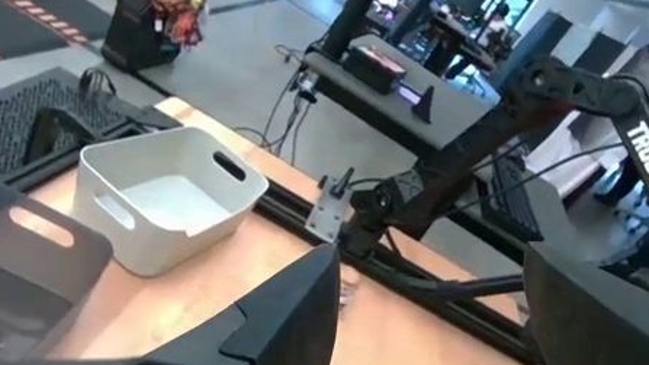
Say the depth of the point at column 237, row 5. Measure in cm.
443.6 cm.
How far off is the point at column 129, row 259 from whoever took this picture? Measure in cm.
51.5 cm.
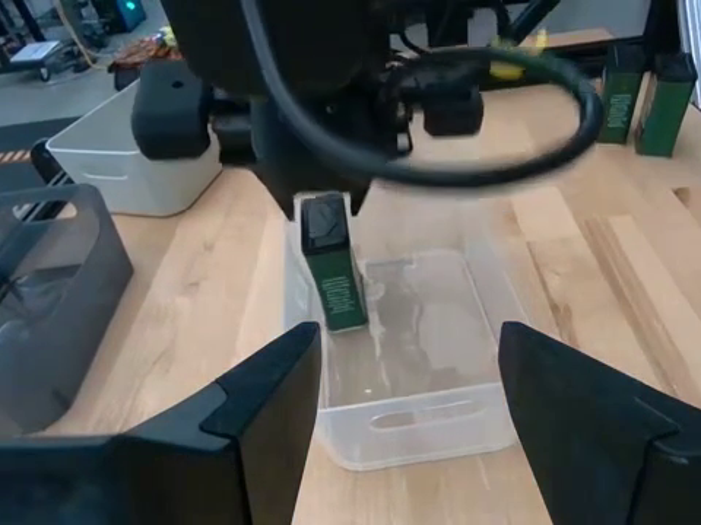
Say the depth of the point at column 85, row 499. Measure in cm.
3.6 cm.
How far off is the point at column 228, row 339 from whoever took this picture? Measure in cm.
36.5 cm.
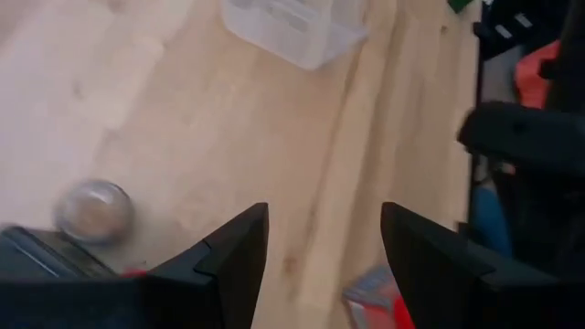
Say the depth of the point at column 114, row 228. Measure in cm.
17.8 cm.
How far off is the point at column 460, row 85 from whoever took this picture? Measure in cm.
46.9 cm.
